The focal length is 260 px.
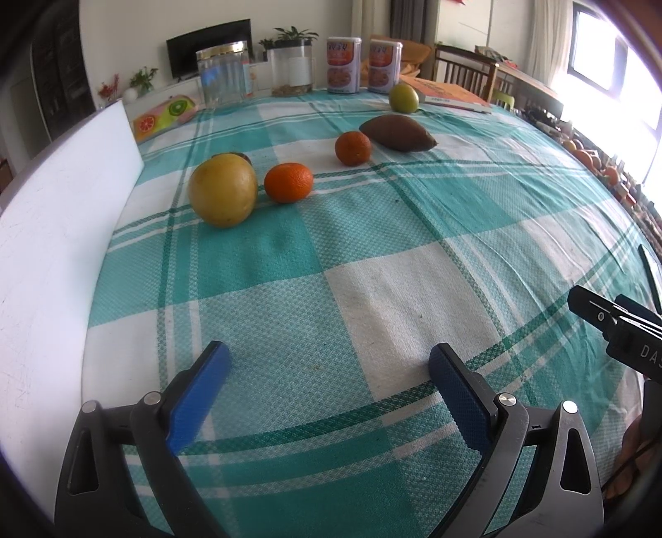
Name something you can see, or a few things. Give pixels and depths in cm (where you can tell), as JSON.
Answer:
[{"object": "woven teal-and-white checked tablecloth", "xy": [372, 290], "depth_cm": 13.4}, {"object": "round green fruit", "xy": [402, 97], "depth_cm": 31.1}, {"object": "small dark fruit", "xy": [241, 155]}, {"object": "orange book", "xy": [451, 93], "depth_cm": 40.2}, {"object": "flat white board", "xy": [54, 232]}, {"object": "dimpled orange tangerine", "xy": [289, 182], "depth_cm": 16.4}]

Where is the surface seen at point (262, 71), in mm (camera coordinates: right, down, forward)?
(-122, -381, 359)

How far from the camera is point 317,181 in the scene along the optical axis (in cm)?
19.7

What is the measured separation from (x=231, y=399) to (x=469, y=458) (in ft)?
0.37

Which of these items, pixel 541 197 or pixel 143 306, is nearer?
pixel 143 306

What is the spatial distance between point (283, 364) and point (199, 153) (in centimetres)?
26.1

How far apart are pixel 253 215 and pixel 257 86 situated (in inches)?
15.34

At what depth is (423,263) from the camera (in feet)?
0.48

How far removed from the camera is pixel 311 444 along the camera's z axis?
8.9 centimetres

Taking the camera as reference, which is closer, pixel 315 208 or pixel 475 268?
pixel 475 268

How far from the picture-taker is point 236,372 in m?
0.11

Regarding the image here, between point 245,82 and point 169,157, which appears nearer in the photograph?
point 169,157

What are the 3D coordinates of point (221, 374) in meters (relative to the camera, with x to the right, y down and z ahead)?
(-0.046, 0.044, 0.099)

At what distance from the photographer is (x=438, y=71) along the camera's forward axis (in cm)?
159.1

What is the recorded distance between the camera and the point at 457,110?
38.4 centimetres

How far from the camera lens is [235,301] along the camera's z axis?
0.430ft

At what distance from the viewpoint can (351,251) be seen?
15.1 centimetres

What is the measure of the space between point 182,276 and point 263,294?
0.187ft
